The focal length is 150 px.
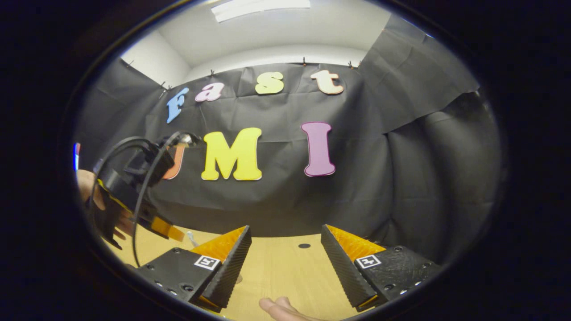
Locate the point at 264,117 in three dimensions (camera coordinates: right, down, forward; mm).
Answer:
(-135, -305, 774)

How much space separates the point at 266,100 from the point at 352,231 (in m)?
0.989

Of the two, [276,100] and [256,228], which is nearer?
[256,228]

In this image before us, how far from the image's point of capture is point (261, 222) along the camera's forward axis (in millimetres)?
659

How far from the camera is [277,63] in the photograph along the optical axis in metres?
0.878

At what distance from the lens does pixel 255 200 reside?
0.663 m

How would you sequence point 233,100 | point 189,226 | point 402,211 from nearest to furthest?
1. point 402,211
2. point 189,226
3. point 233,100

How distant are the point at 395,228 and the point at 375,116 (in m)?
0.700

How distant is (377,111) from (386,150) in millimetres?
254

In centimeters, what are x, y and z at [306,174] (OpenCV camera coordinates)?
(8.7, 5.3, 66.6)

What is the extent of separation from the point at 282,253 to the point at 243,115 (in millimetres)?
847

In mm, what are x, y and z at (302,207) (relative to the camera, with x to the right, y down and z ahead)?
(72, 241, 663)

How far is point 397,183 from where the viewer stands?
1.796 feet

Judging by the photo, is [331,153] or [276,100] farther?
[276,100]

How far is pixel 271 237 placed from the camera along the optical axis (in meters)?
0.650

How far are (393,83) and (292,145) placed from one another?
0.667 metres

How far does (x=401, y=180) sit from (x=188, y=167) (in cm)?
114.5

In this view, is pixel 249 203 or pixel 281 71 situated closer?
pixel 249 203

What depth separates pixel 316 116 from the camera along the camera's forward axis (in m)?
0.723

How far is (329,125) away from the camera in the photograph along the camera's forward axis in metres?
0.692

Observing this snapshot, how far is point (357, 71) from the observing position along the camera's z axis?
2.348 feet

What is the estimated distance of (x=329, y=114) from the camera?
701 mm

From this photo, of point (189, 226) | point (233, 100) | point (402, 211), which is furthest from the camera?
point (233, 100)
